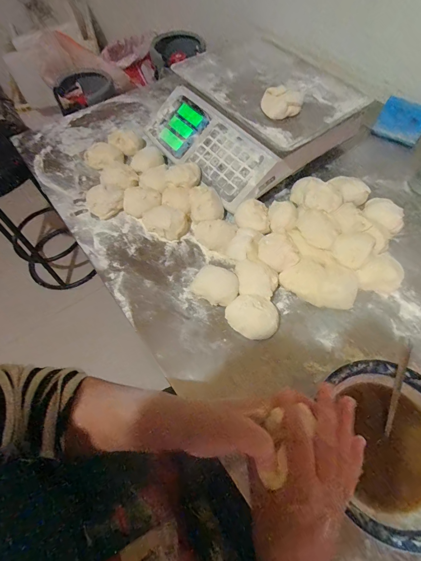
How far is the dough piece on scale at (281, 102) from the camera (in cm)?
53.4
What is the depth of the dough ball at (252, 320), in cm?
42.4
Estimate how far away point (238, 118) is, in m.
0.54
